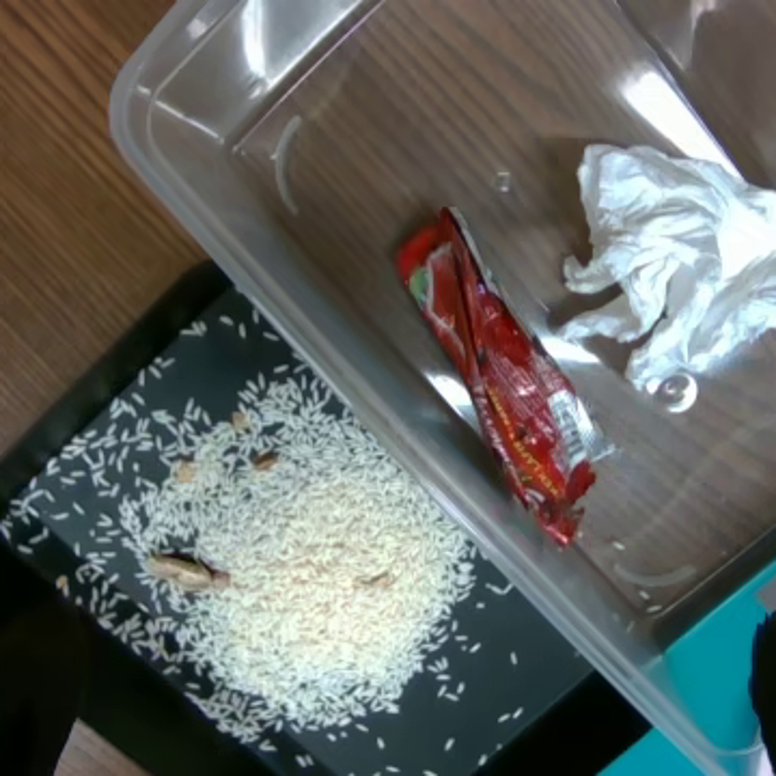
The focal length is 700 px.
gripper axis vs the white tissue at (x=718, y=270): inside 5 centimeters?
No.

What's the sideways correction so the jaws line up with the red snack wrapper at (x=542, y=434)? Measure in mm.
Right 48 millimeters.

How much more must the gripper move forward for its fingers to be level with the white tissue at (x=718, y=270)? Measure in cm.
Roughly 16.9 centimeters.

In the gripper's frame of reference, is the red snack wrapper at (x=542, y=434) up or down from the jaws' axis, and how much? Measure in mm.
Down 69 millimeters.

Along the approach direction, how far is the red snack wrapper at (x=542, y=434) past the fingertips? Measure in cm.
Roughly 17.6 centimeters.

